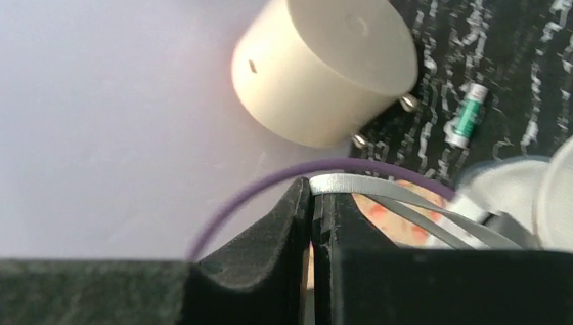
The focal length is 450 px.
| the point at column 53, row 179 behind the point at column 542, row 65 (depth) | 20.7cm |
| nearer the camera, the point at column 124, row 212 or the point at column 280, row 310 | the point at column 280, row 310 |
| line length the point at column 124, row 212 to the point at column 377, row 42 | 45.9cm |
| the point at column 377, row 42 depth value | 63.9cm |
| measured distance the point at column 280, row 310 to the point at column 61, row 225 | 68.4cm |
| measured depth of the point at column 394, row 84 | 62.0cm |
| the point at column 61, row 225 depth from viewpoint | 67.7cm |
